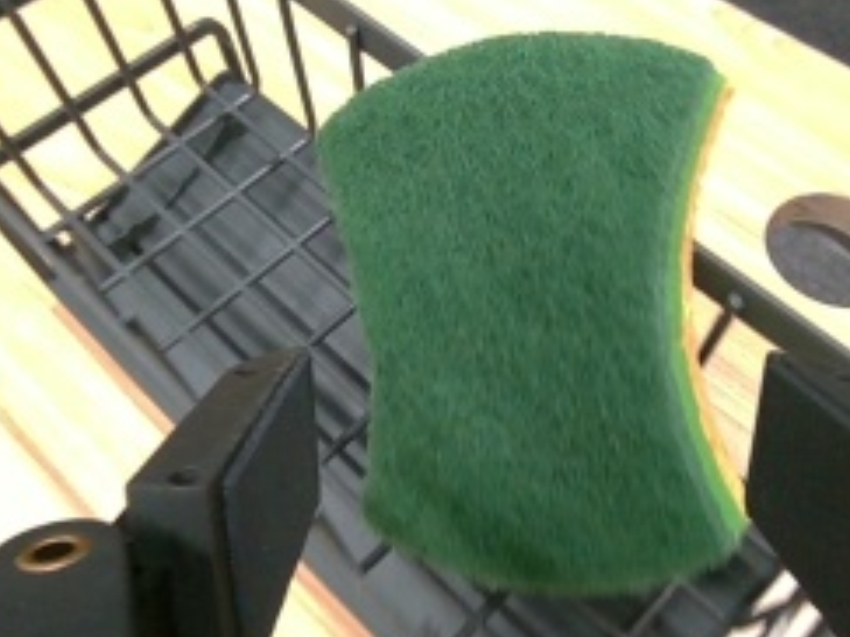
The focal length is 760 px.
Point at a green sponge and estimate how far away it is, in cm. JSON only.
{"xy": [512, 159], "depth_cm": 13.3}
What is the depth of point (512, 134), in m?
0.132
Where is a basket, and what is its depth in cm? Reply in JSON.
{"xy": [120, 85], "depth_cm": 22.4}
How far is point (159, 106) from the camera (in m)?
0.298
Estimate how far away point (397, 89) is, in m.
0.142
